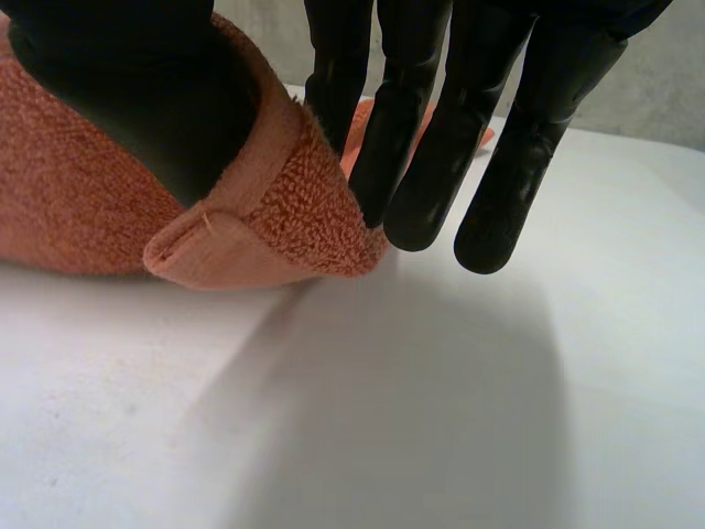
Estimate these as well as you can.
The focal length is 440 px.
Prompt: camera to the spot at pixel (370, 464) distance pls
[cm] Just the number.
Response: 14

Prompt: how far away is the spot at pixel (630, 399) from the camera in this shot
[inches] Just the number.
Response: 6

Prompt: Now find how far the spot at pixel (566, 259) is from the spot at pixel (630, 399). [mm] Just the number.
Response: 91

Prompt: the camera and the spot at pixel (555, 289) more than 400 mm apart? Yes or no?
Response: no

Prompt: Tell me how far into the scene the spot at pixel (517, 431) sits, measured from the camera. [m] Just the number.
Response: 0.15

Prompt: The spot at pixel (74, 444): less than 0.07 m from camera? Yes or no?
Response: no

